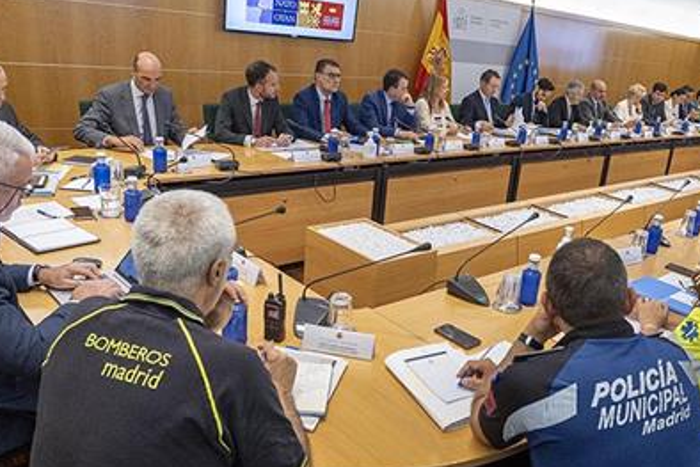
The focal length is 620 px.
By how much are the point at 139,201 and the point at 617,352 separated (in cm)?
213

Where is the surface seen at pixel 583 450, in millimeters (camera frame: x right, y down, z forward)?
(474, 440, 1188)

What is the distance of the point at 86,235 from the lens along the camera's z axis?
2.50 metres

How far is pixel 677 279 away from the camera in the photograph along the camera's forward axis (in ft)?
8.68

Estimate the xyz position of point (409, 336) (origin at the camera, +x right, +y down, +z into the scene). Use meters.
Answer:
(0.20, 0.34, 1.96)

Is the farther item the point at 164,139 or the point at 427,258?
the point at 164,139

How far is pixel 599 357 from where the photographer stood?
1217mm

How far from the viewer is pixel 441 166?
4906mm

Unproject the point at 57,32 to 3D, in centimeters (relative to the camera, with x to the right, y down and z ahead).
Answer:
(-231, -158, 527)

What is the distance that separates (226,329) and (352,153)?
280cm

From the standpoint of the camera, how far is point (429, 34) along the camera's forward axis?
7821mm

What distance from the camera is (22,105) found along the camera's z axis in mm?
5241

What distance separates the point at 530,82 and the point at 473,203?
4.54 m

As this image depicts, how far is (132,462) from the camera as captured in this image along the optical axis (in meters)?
1.01

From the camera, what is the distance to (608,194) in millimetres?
4126

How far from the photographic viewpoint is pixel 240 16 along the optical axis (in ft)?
20.1

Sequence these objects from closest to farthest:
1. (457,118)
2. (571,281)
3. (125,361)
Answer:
1. (125,361)
2. (571,281)
3. (457,118)

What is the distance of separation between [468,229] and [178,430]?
237cm

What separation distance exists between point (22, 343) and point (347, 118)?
4.19 meters

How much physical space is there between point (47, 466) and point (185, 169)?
8.70 feet

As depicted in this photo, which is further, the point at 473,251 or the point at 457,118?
the point at 457,118

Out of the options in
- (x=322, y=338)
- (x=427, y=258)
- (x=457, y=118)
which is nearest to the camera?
(x=322, y=338)

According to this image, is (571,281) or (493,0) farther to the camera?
(493,0)
